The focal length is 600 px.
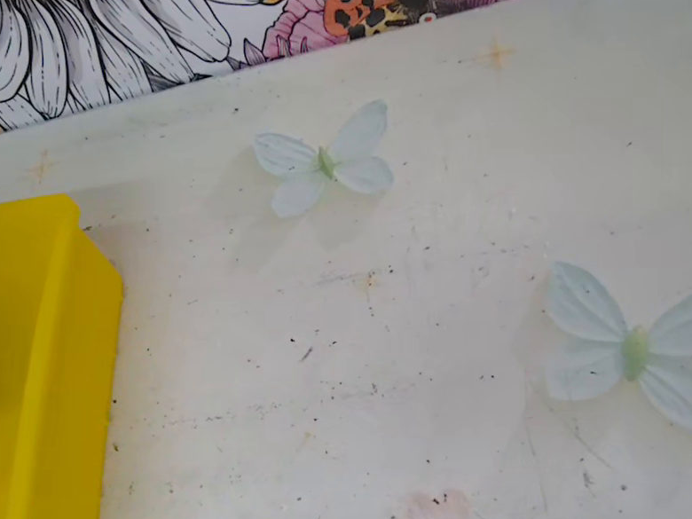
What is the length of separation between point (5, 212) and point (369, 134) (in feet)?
0.827

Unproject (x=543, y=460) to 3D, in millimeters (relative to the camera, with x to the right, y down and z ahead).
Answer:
(105, 101, 307)

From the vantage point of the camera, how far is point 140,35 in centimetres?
53.0

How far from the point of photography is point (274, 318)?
391mm

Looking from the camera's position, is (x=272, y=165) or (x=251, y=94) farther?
(x=251, y=94)

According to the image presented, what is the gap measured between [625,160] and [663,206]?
4.0 cm

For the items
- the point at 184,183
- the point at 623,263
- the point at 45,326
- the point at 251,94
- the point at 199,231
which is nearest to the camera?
the point at 45,326

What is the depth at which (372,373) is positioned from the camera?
35.5 centimetres

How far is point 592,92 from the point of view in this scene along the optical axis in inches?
17.13

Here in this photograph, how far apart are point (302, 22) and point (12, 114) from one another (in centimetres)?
28.5

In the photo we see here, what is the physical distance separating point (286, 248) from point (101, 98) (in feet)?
0.902

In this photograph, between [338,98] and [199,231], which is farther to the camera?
[338,98]

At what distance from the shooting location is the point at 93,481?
34.1cm

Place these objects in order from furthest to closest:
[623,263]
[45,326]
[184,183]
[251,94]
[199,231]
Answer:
[251,94] > [184,183] > [199,231] > [623,263] > [45,326]

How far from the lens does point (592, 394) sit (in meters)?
0.322

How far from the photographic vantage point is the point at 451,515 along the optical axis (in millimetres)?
301

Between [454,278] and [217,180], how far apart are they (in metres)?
0.201

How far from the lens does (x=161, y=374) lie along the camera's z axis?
0.387m

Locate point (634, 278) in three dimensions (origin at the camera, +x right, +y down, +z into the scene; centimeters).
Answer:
(16.8, 1.3, 35.5)

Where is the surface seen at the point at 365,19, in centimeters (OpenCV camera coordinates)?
(1.5, -18.1, 53.8)

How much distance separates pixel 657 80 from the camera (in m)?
0.429

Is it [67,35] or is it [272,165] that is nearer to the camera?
[272,165]

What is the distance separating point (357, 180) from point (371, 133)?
0.041m
